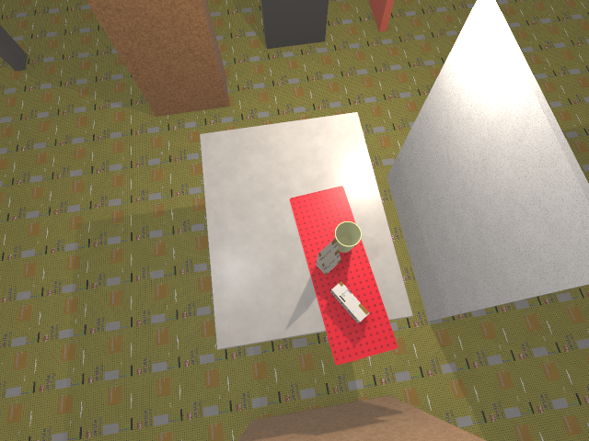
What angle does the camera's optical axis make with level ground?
70 deg
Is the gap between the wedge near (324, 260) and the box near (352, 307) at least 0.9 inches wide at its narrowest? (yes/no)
yes
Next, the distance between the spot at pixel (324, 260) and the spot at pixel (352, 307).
6.5 inches
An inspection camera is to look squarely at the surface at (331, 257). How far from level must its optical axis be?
18 deg
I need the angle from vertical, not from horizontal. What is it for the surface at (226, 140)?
90 deg
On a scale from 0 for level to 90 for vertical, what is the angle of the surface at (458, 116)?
90 deg
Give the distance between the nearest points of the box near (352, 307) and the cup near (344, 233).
4.0 inches
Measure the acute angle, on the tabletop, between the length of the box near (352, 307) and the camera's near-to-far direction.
39 deg
